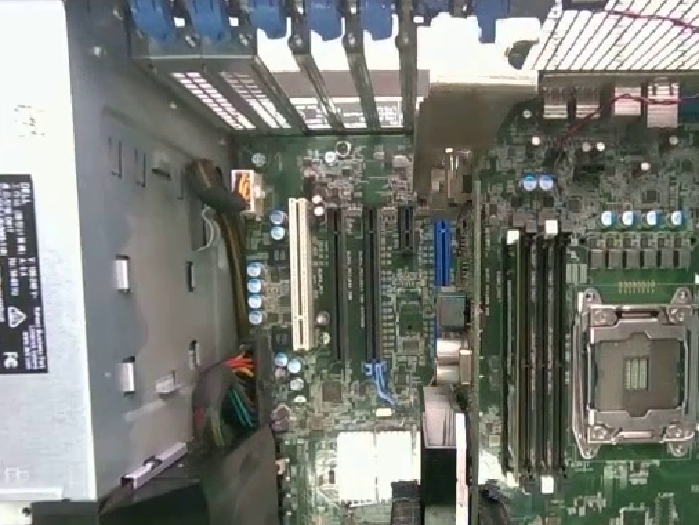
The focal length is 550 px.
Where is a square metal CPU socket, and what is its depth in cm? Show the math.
Location: (636, 351)
Endpoints: (636, 304), (636, 444)
Apparent span = 444 - 304 = 140 px
Actual span: about 8.4 cm
Depth = focal length * actual span / apparent span = 550 * 8.4 / 140 = 33.0 cm
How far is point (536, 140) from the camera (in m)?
0.303
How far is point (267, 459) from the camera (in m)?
0.292
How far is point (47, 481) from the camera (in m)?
0.180
